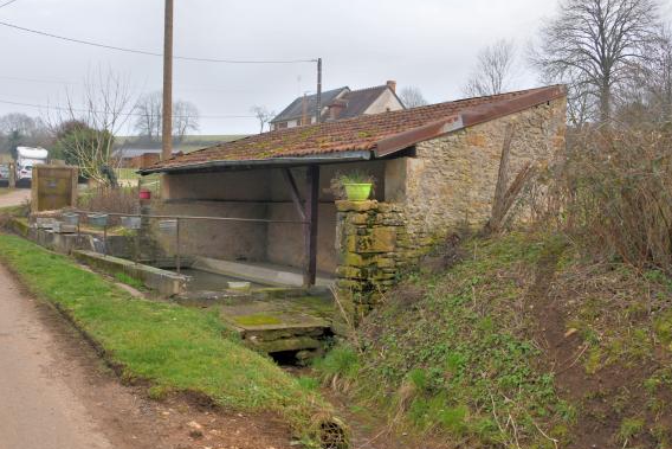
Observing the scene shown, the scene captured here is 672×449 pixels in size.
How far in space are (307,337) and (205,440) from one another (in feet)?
14.4

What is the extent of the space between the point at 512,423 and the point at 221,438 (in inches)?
107

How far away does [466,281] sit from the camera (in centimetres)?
834

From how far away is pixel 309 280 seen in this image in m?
11.8

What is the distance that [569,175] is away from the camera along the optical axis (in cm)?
778

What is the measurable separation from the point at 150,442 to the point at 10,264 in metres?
9.46

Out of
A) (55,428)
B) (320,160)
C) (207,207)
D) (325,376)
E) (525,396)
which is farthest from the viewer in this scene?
(207,207)

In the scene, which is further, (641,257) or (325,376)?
(325,376)

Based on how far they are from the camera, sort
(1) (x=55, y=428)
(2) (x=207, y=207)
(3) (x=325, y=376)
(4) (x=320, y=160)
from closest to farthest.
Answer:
(1) (x=55, y=428)
(3) (x=325, y=376)
(4) (x=320, y=160)
(2) (x=207, y=207)

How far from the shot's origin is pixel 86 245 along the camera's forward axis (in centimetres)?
1554

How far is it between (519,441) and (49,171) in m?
19.1

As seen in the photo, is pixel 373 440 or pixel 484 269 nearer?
pixel 373 440

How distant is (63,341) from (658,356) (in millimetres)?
6027

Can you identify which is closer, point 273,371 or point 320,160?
point 273,371

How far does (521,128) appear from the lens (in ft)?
34.7

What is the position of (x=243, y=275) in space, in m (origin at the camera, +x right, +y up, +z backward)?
(-1.98, -1.09, -14.18)

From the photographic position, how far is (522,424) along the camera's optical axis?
19.8ft

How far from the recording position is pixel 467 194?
10106 mm

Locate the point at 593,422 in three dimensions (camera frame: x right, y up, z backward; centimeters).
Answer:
(218, -168, -564)

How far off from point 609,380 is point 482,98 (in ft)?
20.8

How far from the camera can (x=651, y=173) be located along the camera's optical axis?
22.1ft

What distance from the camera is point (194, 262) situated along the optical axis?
50.0ft

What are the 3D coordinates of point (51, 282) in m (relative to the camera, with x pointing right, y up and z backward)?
(-4.52, -0.92, -10.54)
